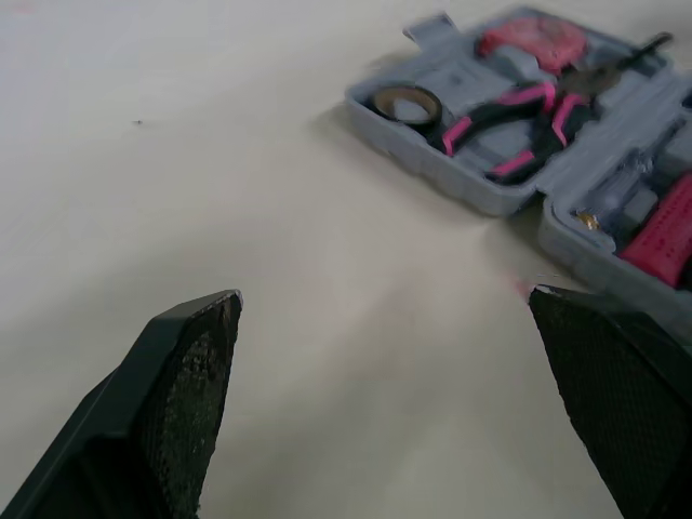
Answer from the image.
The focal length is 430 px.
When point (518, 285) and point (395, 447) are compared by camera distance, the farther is point (518, 285).
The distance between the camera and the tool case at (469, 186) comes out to 20 centimetres.
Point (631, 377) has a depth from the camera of 7 centimetres.
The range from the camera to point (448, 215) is 20 centimetres.
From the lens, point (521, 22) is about 31 centimetres away.
